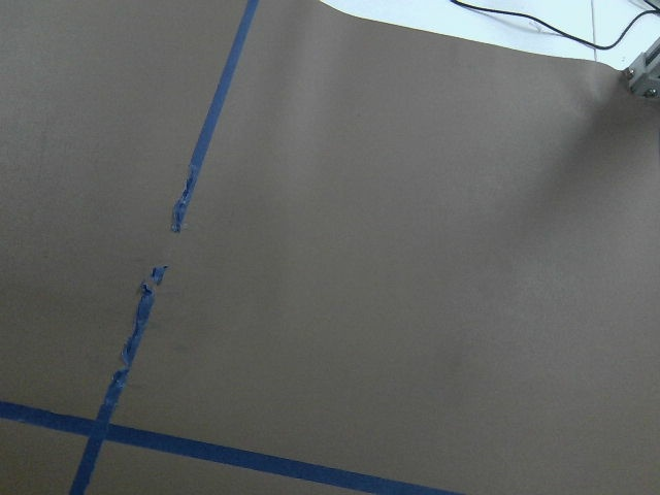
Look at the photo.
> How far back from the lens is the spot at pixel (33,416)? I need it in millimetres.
301
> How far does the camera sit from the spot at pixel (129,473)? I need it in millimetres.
293
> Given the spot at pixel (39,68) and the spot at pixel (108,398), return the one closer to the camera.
spot at pixel (108,398)
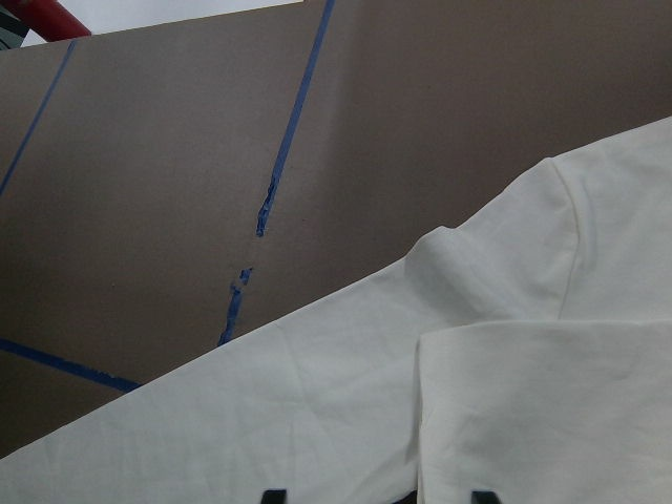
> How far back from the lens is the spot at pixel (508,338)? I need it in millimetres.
296
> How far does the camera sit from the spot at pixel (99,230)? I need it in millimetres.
488
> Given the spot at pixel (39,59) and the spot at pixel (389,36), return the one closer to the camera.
spot at pixel (389,36)
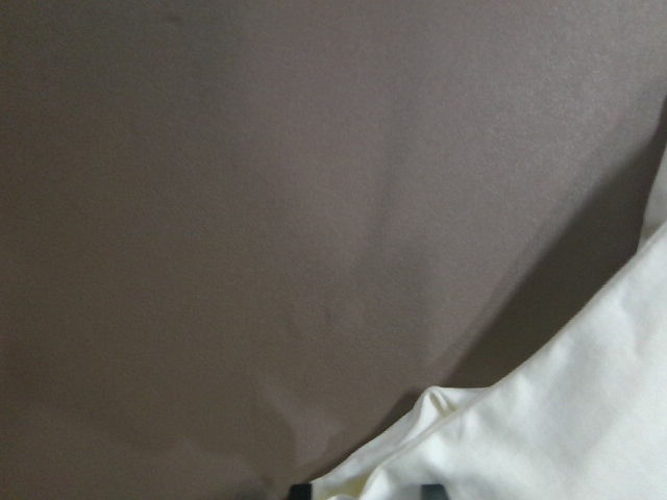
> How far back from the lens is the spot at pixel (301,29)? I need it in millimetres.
164
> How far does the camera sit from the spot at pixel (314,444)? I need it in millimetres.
165
